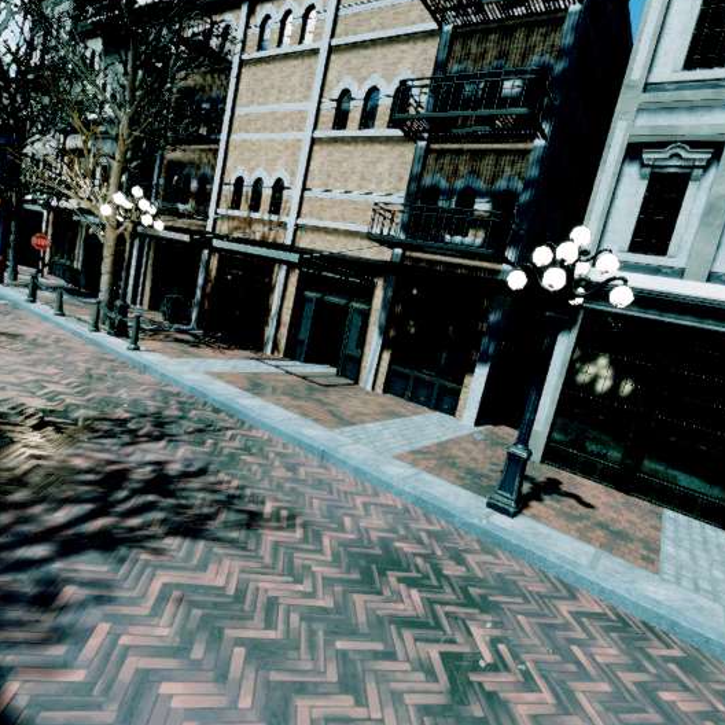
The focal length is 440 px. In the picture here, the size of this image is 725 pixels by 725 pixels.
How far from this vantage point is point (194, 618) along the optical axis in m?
3.10

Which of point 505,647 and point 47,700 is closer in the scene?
point 47,700

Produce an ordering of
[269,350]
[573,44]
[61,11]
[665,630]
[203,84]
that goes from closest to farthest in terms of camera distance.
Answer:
[665,630], [573,44], [269,350], [203,84], [61,11]

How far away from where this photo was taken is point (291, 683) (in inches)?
107

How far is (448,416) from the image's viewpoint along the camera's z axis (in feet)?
34.7

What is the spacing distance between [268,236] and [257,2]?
25.4 ft

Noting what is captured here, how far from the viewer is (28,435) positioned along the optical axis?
5404 mm

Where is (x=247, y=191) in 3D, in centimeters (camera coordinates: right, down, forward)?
(-373, -563, 1504)

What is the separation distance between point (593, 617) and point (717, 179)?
22.6 ft

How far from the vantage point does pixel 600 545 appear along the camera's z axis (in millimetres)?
5213

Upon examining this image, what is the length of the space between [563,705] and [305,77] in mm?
15579

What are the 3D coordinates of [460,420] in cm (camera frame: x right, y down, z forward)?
(238, 141, 1034)

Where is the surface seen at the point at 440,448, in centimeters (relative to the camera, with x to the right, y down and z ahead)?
(144, 157, 788)

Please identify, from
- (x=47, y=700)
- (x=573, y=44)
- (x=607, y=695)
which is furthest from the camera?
(x=573, y=44)

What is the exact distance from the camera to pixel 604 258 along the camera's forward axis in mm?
4933

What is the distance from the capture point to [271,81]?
47.5 ft

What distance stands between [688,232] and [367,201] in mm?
7657

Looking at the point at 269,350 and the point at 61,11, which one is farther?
the point at 61,11

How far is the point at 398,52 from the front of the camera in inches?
458

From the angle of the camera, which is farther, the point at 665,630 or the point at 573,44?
the point at 573,44

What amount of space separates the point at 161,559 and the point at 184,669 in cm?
114

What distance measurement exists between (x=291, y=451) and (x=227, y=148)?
42.6ft

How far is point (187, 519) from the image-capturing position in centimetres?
429
